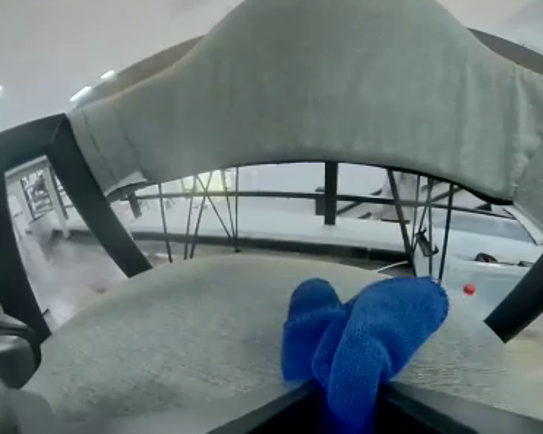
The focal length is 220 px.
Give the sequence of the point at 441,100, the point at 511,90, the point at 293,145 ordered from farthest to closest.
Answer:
the point at 293,145 → the point at 441,100 → the point at 511,90

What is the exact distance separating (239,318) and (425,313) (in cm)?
13.2

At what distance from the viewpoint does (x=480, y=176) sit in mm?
150

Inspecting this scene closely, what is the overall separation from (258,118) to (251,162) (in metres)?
0.057

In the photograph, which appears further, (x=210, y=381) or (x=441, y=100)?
(x=441, y=100)

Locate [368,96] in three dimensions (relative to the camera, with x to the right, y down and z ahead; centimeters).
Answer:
(10.2, -14.7, 23.9)

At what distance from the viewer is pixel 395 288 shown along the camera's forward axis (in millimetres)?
94

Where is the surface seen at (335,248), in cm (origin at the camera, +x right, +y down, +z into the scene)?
(28.8, 13.8, 97.6)

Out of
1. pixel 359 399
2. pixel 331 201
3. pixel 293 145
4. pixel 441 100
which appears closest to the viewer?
pixel 359 399

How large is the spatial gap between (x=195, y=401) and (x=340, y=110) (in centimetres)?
30.7

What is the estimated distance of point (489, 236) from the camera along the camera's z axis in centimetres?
76.5

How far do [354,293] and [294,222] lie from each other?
40.93 inches

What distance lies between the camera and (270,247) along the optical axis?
1.122 m

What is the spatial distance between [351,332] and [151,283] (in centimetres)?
22.3

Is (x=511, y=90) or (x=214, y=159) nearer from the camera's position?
(x=511, y=90)

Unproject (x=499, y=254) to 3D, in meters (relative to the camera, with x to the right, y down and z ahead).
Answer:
(0.984, 0.110, 0.633)

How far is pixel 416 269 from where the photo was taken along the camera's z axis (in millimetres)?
770

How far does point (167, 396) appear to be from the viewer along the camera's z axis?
4.15 inches

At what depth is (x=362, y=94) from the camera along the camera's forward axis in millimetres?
243

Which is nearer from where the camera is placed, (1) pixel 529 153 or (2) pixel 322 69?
(1) pixel 529 153

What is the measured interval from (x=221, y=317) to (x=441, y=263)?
49.8 cm

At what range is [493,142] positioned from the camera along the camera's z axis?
135 mm

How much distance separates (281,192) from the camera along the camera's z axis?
1155 millimetres
